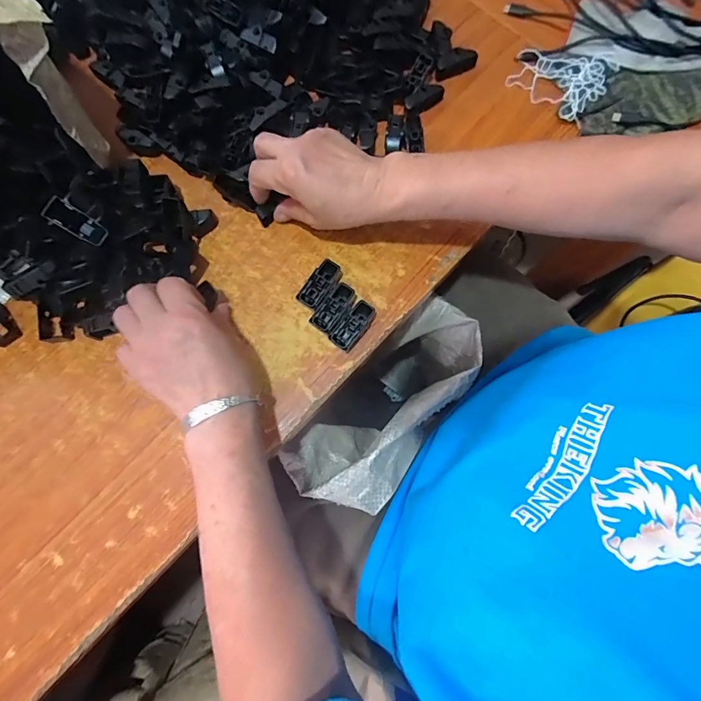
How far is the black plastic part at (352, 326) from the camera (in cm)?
38.0
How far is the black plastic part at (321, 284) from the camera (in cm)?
38.7
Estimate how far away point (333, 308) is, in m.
0.372
